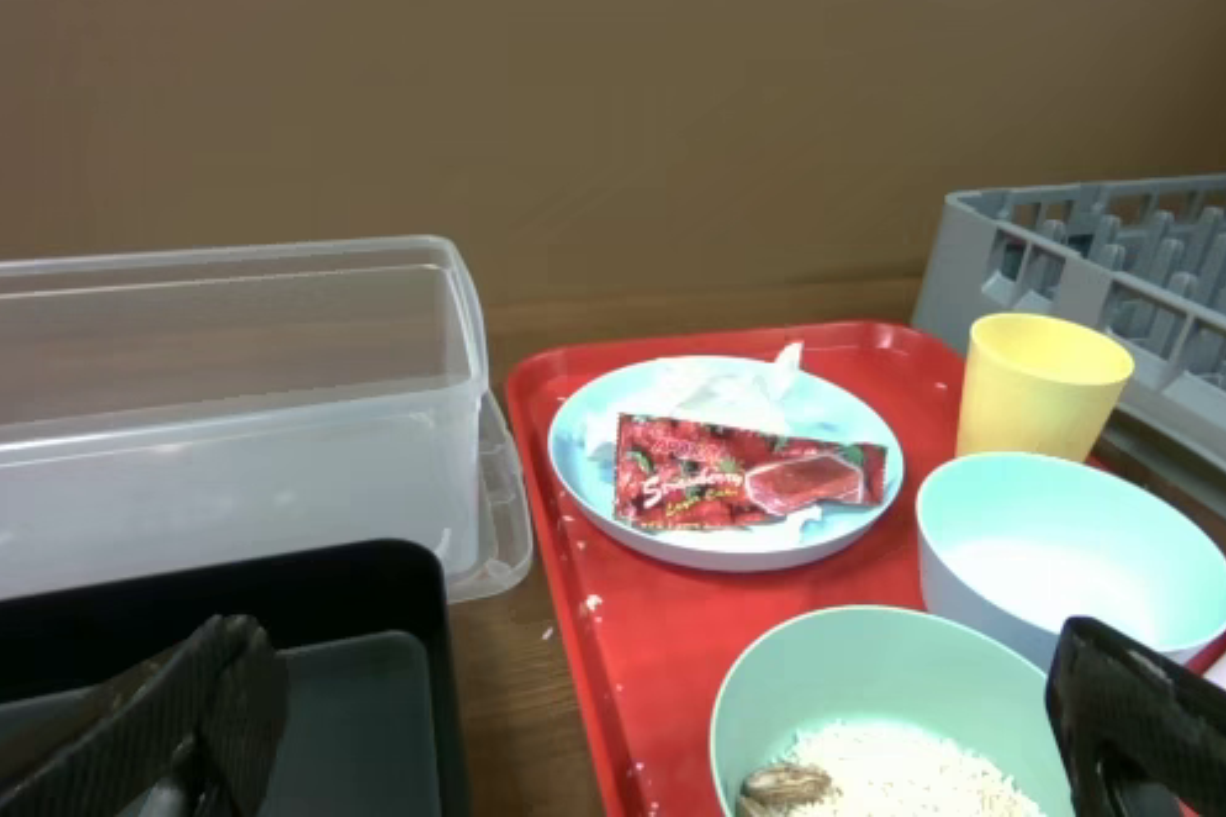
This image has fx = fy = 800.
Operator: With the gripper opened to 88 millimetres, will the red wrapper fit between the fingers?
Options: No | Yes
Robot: Yes
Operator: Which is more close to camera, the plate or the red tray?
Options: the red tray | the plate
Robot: the red tray
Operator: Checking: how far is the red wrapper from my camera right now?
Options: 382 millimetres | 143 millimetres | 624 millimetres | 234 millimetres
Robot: 382 millimetres
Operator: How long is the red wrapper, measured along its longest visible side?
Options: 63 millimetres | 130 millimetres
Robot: 130 millimetres
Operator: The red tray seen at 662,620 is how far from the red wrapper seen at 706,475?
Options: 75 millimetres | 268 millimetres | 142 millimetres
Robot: 75 millimetres
